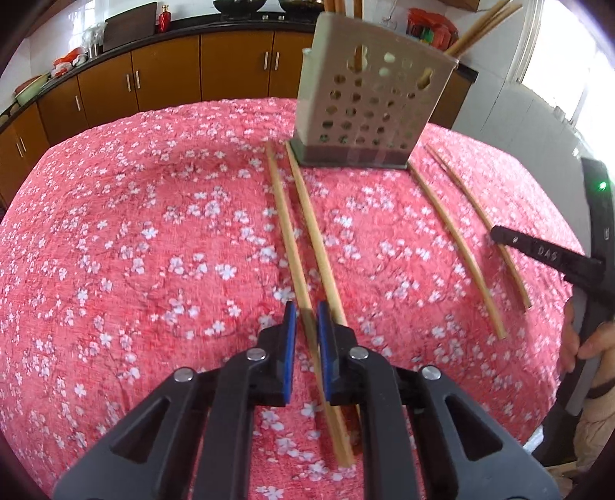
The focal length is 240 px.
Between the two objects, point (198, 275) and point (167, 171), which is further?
point (167, 171)

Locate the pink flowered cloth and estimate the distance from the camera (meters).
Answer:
[134,239], 0.144 meters

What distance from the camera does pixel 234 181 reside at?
193 millimetres

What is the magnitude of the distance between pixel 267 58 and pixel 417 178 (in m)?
1.240

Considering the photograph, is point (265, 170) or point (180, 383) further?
point (265, 170)

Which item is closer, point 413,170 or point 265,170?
point 265,170

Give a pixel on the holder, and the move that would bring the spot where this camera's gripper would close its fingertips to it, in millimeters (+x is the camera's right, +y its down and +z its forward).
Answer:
(365, 100), offset (51, -165, 40)

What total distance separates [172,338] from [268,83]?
1409 millimetres

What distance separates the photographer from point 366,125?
0.194m

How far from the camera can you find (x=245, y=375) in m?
0.066

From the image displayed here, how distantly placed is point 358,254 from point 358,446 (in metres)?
0.127

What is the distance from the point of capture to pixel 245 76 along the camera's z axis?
1.012 meters

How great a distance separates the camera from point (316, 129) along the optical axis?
0.190 meters

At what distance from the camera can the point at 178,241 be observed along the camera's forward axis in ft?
0.493

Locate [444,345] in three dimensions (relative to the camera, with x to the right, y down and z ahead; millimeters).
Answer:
(95, 65, 134)

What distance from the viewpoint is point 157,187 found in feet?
0.581

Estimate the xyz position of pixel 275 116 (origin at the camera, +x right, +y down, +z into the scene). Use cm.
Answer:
(-4.3, -18.1, 27.9)

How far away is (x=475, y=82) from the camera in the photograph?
1172 mm

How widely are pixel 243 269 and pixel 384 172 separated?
0.182m
